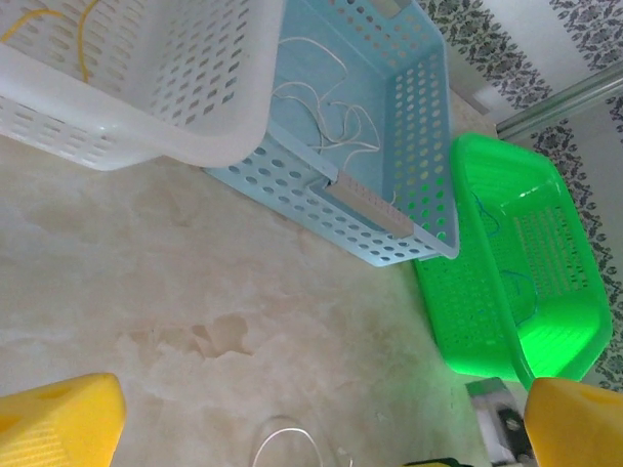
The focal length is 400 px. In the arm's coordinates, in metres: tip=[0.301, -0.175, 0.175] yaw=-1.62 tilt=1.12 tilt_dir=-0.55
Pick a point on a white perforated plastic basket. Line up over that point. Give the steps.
White perforated plastic basket: pixel (178, 87)
Where the gripper would land: (95, 418)
Offset right in the image ≈ -0.013 m, after correcting for the viewing angle (in raw pixels, the point is right of the landing spot)
Offset up in the image ≈ 0.175 m
Image right, in the arm's axes = (cos(yaw), sin(yaw)) = (cos(-1.62), sin(-1.62)) = (-0.049, -0.999)
Image up, in the arm's axes = (-sin(yaw), cos(yaw)) = (0.999, -0.049)
Move = offset right · image right + offset up · image up = -0.013 · (-0.049, -0.999) + 0.175 · (0.999, -0.049) = (0.175, 0.004) m
Target = tip + move = (0.301, -0.175) + (0.175, 0.004) = (0.476, -0.171) m
Length of the move = √(0.175² + 0.004²) = 0.175 m
Lined up already (within 0.02 m)? 0.175 ≥ 0.02, so no
